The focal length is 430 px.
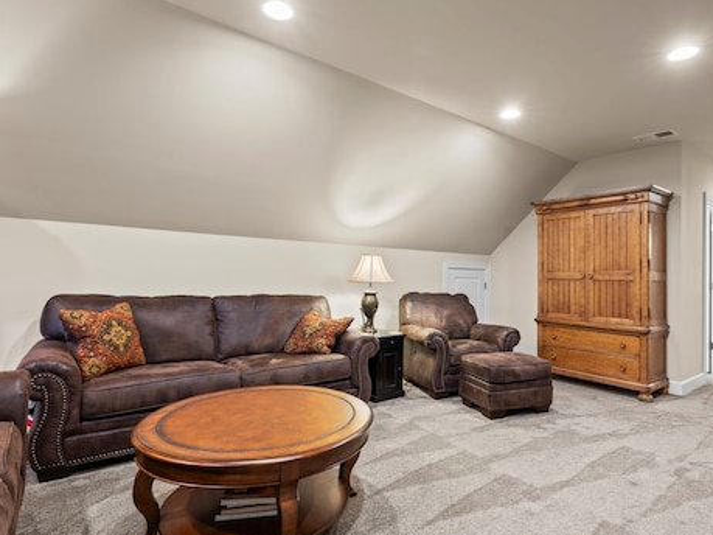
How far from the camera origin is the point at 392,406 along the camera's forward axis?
3652mm

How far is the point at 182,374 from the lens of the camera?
2865mm

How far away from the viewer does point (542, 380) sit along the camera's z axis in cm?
339

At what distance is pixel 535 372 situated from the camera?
3.35m

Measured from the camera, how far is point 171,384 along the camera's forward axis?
9.15ft

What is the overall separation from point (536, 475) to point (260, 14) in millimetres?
2966

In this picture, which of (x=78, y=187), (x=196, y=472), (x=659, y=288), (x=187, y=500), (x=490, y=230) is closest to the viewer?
(x=196, y=472)

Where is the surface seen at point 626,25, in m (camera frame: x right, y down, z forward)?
(1.50, -1.34, 2.25)

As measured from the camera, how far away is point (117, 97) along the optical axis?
2776 millimetres

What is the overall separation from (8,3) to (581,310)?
4742mm

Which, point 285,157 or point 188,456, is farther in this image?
point 285,157

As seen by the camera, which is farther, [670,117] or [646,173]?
[646,173]

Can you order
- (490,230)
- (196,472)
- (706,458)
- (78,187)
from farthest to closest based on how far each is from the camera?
(490,230) > (78,187) > (706,458) > (196,472)

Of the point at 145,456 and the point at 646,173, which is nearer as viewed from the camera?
the point at 145,456

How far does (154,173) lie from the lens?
3.30m

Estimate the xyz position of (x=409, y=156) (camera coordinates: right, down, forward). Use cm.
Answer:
(50, -102, 393)

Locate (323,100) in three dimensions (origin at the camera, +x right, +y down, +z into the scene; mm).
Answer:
(-222, -1222, 3195)

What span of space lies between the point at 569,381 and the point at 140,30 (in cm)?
470

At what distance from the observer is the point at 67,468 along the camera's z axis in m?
2.51

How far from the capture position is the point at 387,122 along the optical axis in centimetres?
353

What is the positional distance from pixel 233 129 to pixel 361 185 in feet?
4.19

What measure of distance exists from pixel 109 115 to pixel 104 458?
2046 millimetres

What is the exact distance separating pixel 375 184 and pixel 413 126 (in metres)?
0.67
